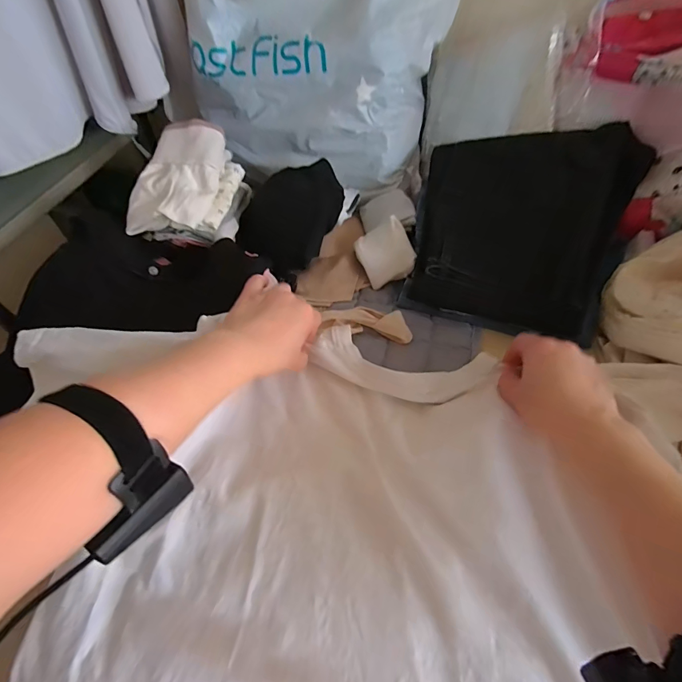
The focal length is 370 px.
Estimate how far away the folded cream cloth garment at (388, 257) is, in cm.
49.2
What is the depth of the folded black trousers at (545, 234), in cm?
46.3
